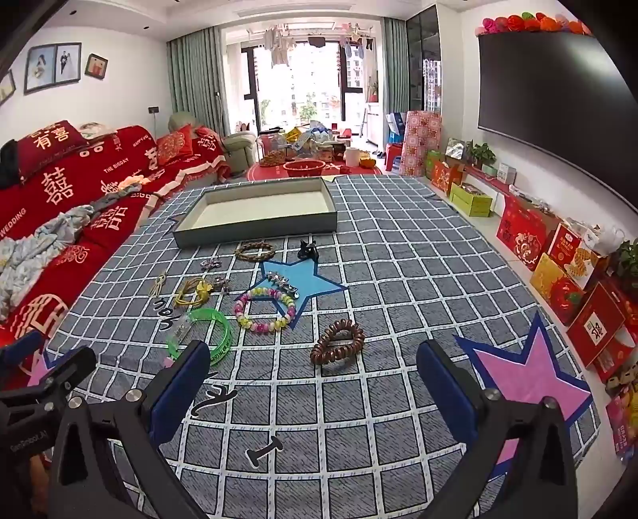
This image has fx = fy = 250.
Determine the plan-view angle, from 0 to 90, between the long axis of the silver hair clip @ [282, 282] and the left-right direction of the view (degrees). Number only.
49
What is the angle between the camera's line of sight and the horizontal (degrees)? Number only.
35
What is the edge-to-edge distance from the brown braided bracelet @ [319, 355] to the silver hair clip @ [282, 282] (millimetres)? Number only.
66
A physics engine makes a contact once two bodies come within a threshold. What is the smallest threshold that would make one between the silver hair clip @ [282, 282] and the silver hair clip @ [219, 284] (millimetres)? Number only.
52
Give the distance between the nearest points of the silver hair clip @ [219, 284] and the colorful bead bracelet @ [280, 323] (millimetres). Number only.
31
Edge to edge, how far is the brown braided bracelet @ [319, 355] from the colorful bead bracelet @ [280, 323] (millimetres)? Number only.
41
